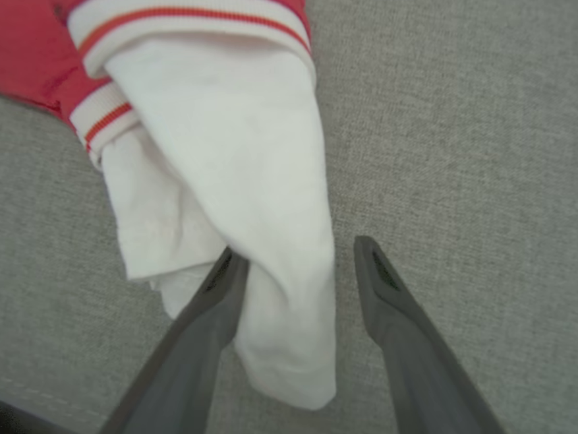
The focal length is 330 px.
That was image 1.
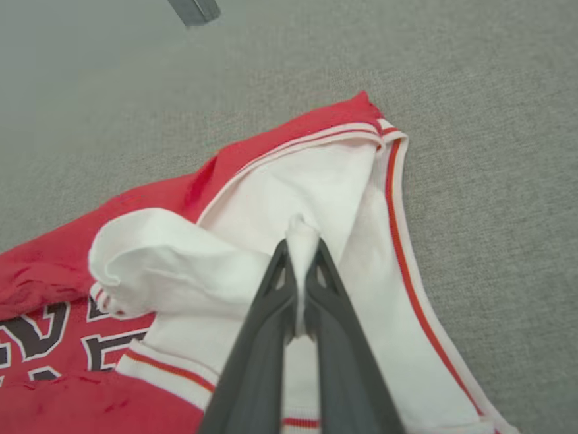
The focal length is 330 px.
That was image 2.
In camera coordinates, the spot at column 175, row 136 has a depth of 9.6 inches.
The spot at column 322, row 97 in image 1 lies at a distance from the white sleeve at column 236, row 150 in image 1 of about 2.1 inches.
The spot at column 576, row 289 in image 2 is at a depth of 4.9 inches.
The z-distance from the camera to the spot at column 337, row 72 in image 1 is 4.9 inches.
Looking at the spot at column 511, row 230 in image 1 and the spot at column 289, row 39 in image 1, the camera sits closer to the spot at column 289, row 39 in image 1.
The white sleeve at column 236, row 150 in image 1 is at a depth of 3.3 inches.
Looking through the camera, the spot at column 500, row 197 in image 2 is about 5.8 inches away.
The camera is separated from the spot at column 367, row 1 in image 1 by 5.3 inches.
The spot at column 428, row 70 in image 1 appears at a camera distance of 4.9 inches.
